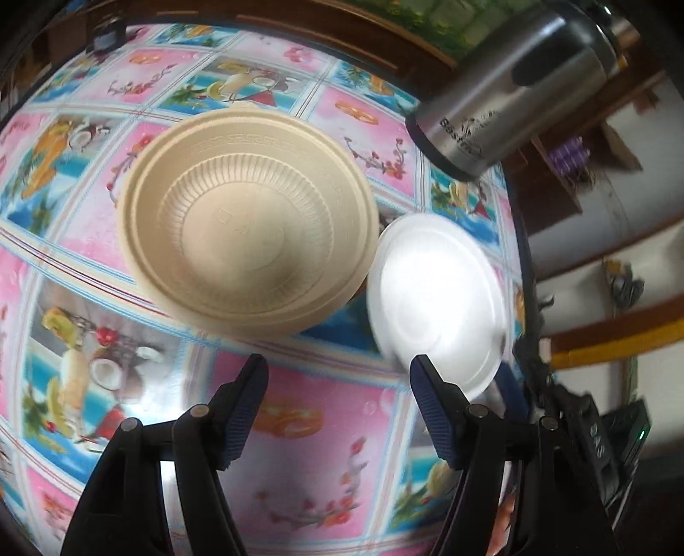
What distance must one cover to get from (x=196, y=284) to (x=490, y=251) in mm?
301

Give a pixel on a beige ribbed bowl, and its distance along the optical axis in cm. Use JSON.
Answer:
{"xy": [248, 223], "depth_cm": 16.4}

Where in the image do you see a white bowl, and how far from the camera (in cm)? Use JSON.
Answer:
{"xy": [436, 300], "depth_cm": 21.2}

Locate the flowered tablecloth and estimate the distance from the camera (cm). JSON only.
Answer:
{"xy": [325, 428], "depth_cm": 15.0}

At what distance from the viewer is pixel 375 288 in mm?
138

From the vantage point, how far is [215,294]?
143mm

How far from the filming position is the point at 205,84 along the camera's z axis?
18.0cm

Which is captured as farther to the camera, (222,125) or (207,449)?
(222,125)

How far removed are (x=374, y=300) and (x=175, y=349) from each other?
11.6 cm

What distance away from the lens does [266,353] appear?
148 millimetres

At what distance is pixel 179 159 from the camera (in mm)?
123

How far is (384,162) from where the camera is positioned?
0.782 ft

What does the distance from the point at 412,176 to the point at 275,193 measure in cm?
15.2

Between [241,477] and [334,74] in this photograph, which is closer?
[241,477]

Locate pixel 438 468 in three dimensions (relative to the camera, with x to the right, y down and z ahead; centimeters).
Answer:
(8.4, 15.0, 17.2)

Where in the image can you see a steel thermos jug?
(513, 86)

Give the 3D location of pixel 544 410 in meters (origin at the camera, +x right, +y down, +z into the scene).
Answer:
(0.134, 0.079, 0.119)

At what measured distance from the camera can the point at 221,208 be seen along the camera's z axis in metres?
0.16

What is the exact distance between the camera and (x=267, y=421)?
0.14m

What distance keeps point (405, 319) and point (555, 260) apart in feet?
4.75

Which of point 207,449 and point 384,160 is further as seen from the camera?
point 384,160
